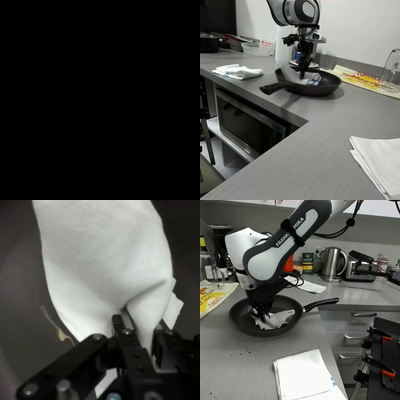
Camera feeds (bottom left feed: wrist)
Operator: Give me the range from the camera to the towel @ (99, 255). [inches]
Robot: About 5.5 inches from the camera.
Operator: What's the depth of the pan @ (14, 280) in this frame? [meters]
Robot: It's about 0.204 meters away.
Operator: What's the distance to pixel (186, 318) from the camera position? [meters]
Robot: About 0.189 meters.
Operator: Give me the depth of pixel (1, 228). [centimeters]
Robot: It's about 18.0 centimeters away.
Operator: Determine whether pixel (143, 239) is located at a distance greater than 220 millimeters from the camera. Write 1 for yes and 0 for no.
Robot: 0
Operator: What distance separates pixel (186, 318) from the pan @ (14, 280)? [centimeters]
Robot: 16.9 centimeters or so.
